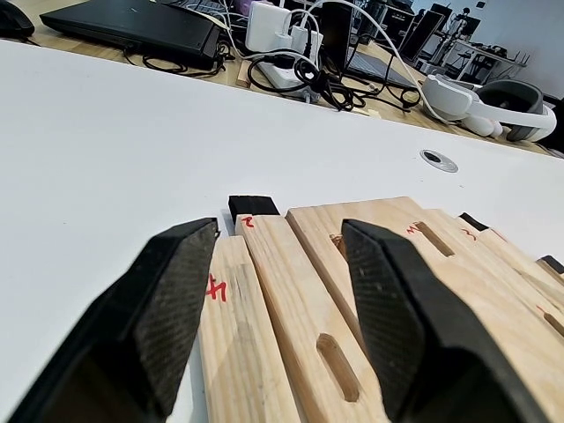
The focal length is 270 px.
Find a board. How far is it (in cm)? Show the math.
Position in the image: (245, 379)
Edge pixels: (201, 346), (271, 326)
Apparent size = √((271 − 201)² + (346 − 326)²) = 73 px
True size ≈ 3.4 cm
Depth = focal length × true size ÷ apparent size = 270 × 3.4 ÷ 73 = 12.6 cm
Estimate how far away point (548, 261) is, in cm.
26.1
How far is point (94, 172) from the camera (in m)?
0.208
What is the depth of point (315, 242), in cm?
18.0
